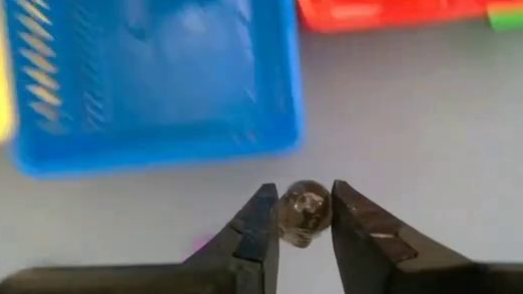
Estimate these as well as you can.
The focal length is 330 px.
Is the red basket at <350, 8> right of the gripper or left of it? -> Right
Along the approach direction, how far must the gripper still advance to reach the red basket at <350, 8>? (Unit: cm) A rough figure will do. -> 5 cm
